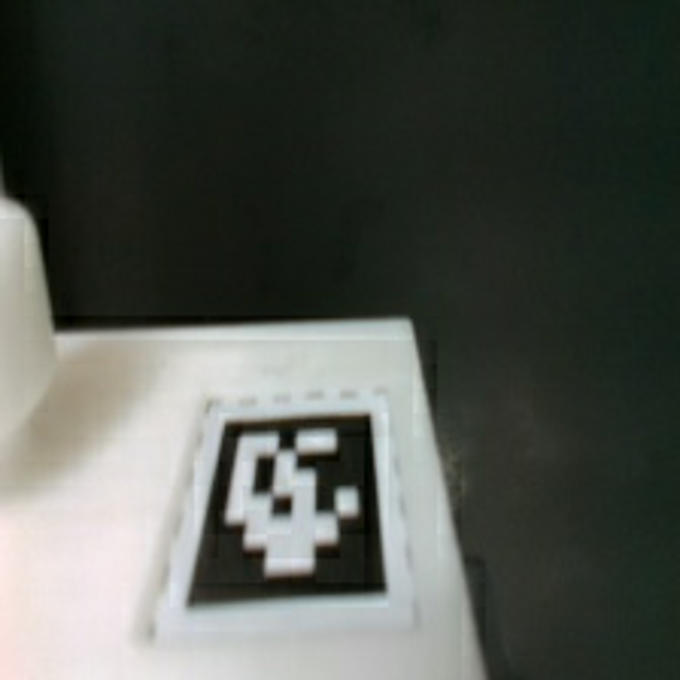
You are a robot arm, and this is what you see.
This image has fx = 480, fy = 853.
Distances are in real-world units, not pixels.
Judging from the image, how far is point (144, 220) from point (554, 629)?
6.1 inches
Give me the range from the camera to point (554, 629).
6.8 inches
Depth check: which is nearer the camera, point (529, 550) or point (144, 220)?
Point (144, 220)
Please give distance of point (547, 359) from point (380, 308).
2.1 inches
